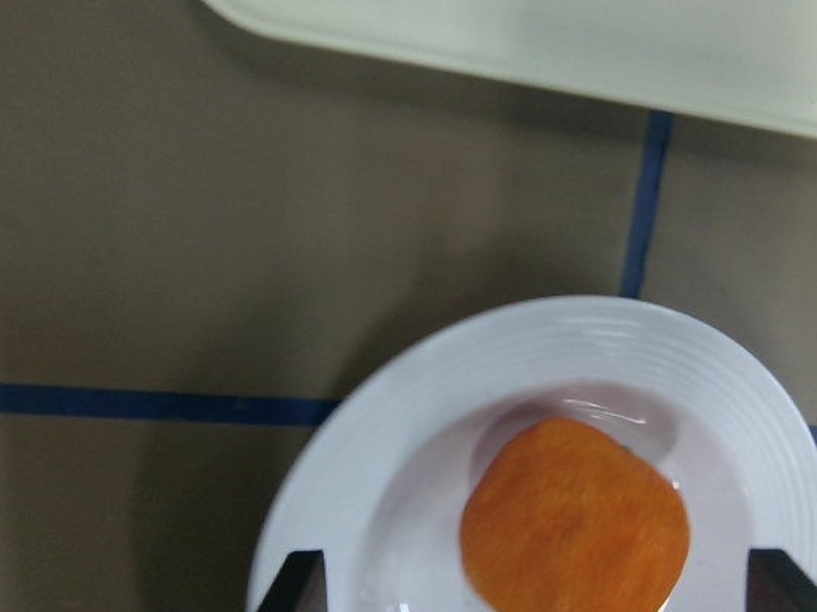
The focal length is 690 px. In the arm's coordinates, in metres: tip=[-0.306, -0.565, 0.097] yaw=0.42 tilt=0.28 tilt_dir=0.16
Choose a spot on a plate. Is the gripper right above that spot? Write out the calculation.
Plate: at (375, 495)
Where the gripper would land: (451, 447)
Offset right in the image ≈ -0.028 m
Offset up in the image ≈ -0.012 m
Image right, in the arm's axes = (cos(yaw), sin(yaw)) = (cos(0.42), sin(0.42)) = (0.913, 0.408)
Image up, in the arm's axes = (-sin(yaw), cos(yaw)) = (-0.408, 0.913)
Move = offset right * image right + offset up * image up = -0.028 * (0.913, 0.408) + (-0.012) * (-0.408, 0.913) = (-0.021, -0.022) m
New position = tip + move = (-0.306, -0.565) + (-0.021, -0.022) = (-0.327, -0.587) m
Distance to move = sqrt((-0.021)^2 + (-0.022)^2) = 0.030 m
Lined up (within 0.02 m)? 0.030 >= 0.02, so no
